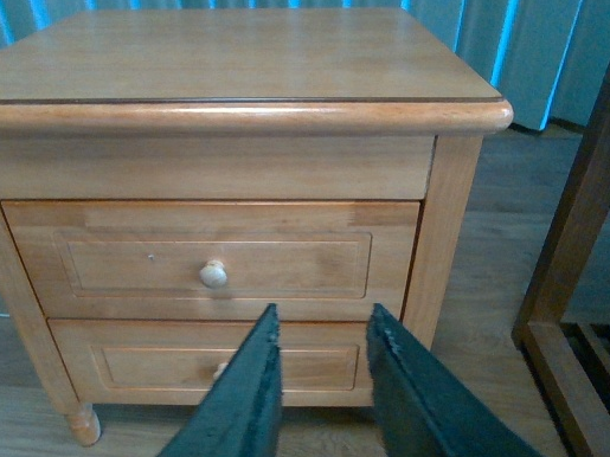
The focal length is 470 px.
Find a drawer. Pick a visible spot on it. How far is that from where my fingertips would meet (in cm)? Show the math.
Where the fingertips would meet: at (312, 315), depth: about 10.0 cm
Drawer: at (102, 259), depth: about 44.7 cm
Ahead = object depth - fingertip depth = 44.7 - 10.0 = 34.7 cm
Right of the fingertips: about -17.2 cm
Down from the fingertips: about 2.6 cm
Straight-line distance = sqrt(ahead^2 + right^2 + down^2) = sqrt(34.7^2 + (-17.2)^2 + 2.6^2) = 38.8 cm
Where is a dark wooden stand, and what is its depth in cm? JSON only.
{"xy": [595, 372], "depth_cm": 70.1}
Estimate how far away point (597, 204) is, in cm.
62.8
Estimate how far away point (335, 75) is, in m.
0.404
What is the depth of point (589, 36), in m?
1.366
